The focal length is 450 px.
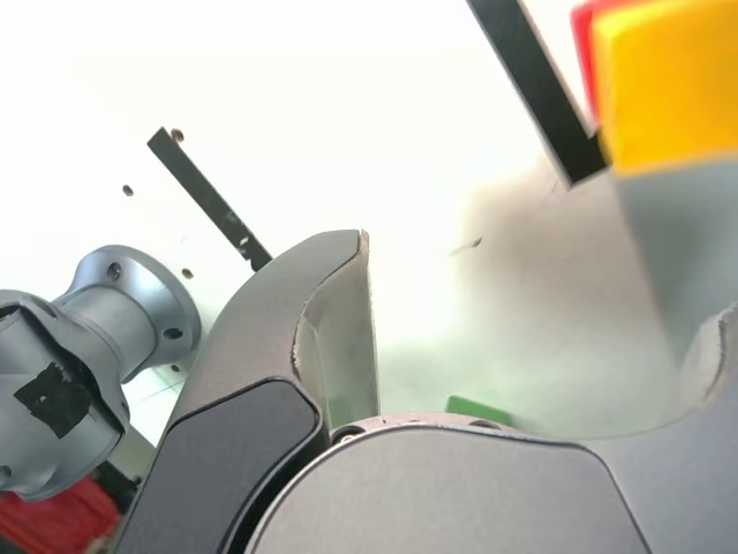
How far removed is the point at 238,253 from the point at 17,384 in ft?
0.467

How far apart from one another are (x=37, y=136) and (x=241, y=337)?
310 mm

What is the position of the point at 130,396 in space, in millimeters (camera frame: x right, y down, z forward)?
(-229, 116, 435)

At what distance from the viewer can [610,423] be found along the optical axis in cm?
27.2

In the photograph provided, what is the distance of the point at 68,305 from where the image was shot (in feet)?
1.015

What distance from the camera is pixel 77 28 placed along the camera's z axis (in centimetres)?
24.7

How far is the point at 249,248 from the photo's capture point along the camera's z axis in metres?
0.291

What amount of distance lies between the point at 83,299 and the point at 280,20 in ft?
0.757

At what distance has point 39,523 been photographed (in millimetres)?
1350

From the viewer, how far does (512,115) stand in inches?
7.95

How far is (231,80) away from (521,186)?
0.159 m

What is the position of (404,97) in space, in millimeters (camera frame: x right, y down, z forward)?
(18, -85, 212)

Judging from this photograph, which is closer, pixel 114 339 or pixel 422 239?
pixel 422 239

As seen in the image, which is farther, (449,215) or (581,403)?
(581,403)

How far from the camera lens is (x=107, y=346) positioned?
297 mm

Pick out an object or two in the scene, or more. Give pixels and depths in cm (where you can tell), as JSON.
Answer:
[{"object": "red cube", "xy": [588, 24]}, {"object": "green cube", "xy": [474, 406], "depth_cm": 29.8}, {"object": "yellow cube", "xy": [676, 76], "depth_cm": 11.3}]

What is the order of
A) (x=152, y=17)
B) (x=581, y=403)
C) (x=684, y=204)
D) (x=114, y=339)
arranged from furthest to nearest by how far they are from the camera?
(x=114, y=339), (x=581, y=403), (x=152, y=17), (x=684, y=204)

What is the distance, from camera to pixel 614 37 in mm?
113
